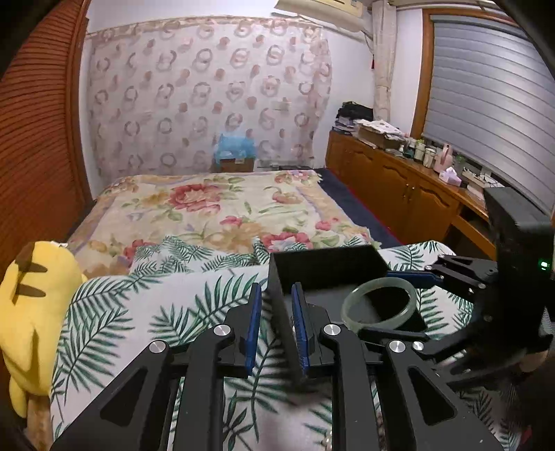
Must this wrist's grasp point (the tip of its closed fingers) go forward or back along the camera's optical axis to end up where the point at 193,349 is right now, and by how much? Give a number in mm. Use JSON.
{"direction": "back", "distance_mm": 65}

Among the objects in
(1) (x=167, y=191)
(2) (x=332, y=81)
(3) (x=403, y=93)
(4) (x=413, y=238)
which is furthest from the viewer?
(2) (x=332, y=81)

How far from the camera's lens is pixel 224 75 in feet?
4.656

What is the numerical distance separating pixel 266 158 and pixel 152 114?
1.174 metres

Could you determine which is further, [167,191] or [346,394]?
[167,191]

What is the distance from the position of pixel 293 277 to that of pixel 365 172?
5.605ft

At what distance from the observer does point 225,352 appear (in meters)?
0.071

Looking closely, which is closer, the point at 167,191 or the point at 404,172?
the point at 167,191

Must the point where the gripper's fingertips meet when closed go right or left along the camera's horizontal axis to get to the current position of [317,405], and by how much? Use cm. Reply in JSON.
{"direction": "right", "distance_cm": 3.6}

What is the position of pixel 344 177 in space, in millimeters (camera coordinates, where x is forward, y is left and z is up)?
(1939, -655, 567)

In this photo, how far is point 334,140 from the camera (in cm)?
199.7

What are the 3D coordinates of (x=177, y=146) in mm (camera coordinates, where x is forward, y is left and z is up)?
(1646, 892, 807)

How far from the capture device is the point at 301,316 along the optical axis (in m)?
0.092

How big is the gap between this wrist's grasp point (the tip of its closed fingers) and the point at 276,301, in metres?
0.078

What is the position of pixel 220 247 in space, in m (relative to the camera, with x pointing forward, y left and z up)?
(0.700, 0.191, -0.039)

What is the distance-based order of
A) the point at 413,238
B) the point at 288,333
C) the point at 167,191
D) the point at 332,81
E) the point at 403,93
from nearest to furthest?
the point at 288,333 → the point at 167,191 → the point at 413,238 → the point at 403,93 → the point at 332,81

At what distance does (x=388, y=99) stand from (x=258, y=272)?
7.186 ft

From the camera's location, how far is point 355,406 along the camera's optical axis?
42 mm

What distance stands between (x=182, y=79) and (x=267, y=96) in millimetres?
794

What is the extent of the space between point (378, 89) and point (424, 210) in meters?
1.311

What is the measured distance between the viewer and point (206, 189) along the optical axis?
1072 millimetres

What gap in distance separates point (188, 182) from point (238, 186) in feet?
0.978

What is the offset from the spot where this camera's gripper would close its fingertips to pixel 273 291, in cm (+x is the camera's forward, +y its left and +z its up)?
(8.2, 0.4, -2.2)

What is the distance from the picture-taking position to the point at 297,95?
1686 millimetres

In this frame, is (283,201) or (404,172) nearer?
(283,201)

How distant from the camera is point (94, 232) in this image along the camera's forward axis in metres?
0.603

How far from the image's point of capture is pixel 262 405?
14.1cm
